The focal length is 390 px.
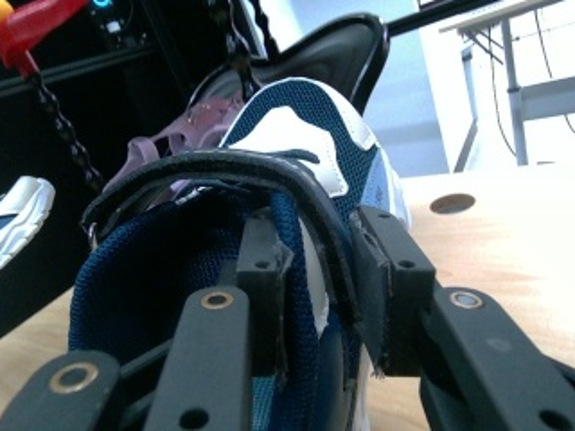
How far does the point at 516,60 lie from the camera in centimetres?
147.2

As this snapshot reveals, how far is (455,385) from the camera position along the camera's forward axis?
6.4cm

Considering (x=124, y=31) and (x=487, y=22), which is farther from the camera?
(x=124, y=31)

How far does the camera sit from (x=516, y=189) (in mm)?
431

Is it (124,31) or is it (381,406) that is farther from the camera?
(124,31)

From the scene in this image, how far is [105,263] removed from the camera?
4.08 inches

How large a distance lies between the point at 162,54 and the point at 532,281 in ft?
4.968

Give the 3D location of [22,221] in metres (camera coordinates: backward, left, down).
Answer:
(-0.378, 0.260, 0.006)

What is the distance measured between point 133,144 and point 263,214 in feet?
1.068

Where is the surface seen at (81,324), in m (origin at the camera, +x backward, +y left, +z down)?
(-0.102, 0.055, 0.029)

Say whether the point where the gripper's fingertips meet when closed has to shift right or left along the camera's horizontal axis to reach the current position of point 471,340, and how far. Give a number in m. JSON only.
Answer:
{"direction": "right", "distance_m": 0.020}

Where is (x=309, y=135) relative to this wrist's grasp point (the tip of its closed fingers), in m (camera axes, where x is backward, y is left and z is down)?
(-0.048, -0.001, -0.041)

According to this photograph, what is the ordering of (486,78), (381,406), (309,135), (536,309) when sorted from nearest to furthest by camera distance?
(309,135), (381,406), (536,309), (486,78)

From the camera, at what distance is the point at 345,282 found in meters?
0.093

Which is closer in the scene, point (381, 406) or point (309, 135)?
point (309, 135)

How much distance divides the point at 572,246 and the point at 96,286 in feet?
1.191

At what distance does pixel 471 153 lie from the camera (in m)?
2.038

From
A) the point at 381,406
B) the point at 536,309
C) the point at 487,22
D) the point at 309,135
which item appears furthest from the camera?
the point at 487,22

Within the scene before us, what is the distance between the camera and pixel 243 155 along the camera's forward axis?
0.097 metres

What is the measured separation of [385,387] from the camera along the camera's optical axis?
269mm

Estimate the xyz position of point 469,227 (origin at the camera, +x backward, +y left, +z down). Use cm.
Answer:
(-39.9, -18.6, 1.2)

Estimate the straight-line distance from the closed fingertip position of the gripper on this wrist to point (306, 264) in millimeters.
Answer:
21

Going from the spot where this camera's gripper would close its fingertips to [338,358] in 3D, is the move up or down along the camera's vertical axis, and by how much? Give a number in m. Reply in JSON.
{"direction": "down", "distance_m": 0.026}

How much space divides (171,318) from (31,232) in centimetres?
33.3

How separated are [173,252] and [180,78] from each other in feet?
5.133

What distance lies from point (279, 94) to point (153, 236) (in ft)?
0.312

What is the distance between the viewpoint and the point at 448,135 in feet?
5.867
